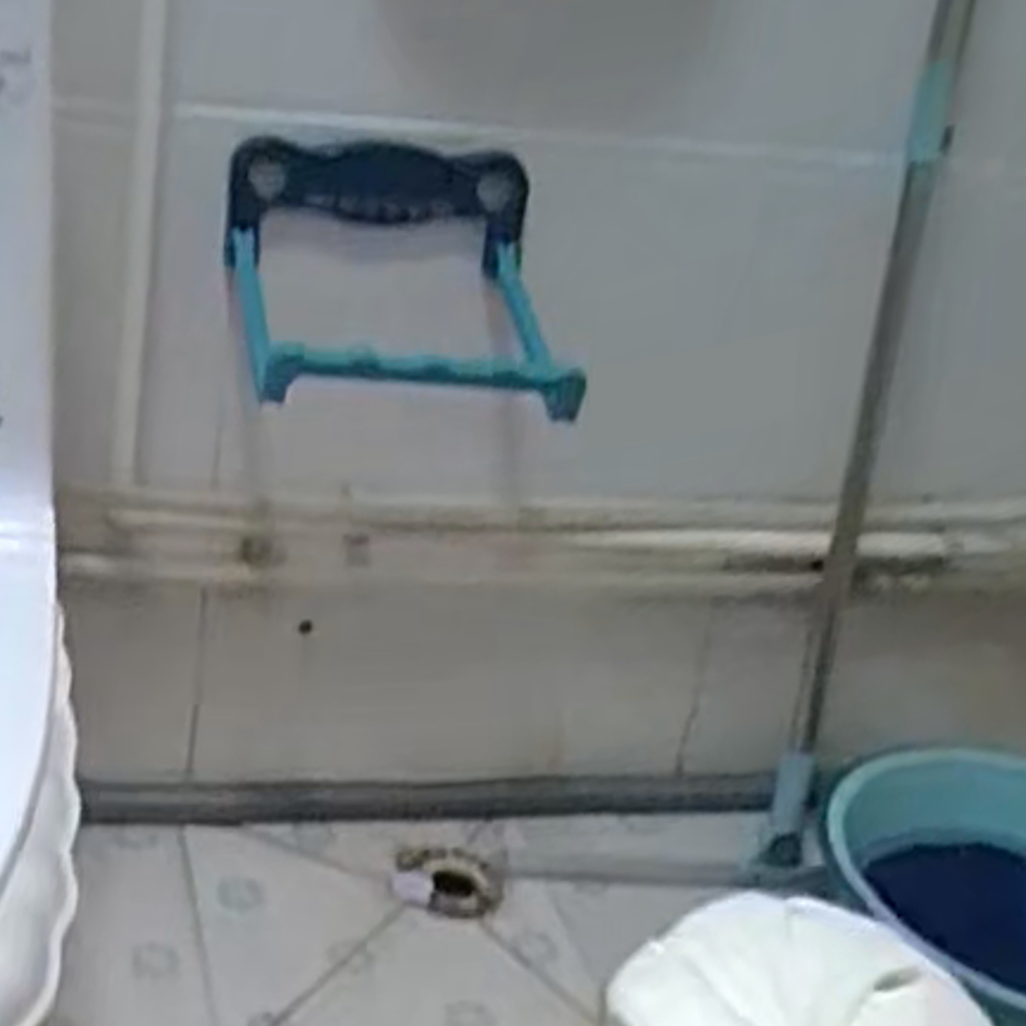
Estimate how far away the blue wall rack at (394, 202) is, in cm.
108.2
